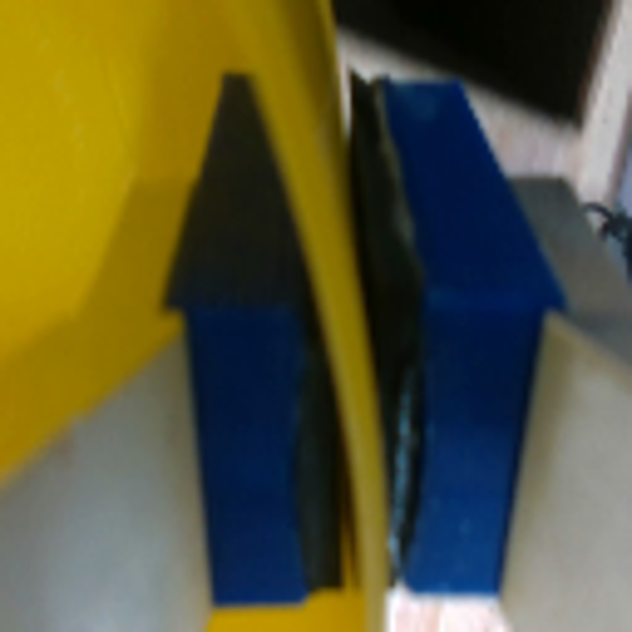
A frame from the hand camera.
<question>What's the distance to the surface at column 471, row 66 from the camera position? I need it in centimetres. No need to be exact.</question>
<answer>67 centimetres, roughly.</answer>
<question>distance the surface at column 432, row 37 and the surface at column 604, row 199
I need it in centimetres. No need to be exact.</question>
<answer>Estimated: 26 centimetres.</answer>
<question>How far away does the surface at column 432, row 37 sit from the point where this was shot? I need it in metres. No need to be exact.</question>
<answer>Around 0.66 metres.</answer>
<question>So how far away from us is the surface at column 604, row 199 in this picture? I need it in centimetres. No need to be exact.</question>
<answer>73 centimetres, roughly.</answer>
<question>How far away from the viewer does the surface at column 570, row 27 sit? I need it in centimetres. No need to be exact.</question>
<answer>About 66 centimetres.</answer>
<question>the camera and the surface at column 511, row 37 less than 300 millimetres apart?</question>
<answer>nope</answer>
